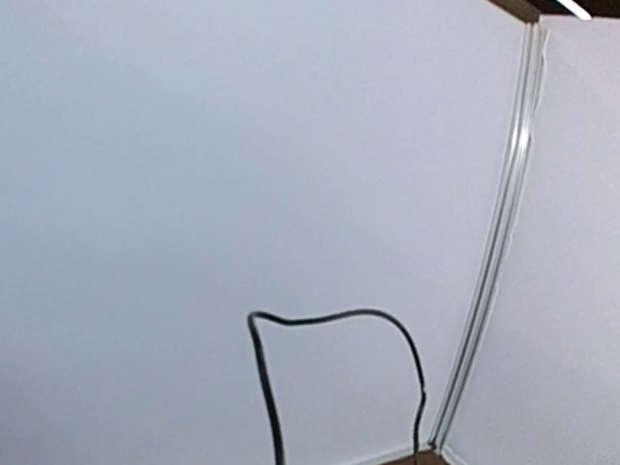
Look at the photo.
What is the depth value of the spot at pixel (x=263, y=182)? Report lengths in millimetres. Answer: It's 669 millimetres away.
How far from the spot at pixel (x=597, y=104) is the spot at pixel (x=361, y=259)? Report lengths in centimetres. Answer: Just about 52.9 centimetres.
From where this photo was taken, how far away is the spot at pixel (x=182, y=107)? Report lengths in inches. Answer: Approximately 22.9 inches.
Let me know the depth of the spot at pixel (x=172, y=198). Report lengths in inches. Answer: Maybe 23.9 inches.
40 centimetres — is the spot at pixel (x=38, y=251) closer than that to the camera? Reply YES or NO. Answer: NO
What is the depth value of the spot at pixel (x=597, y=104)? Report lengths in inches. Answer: That's 30.4 inches.
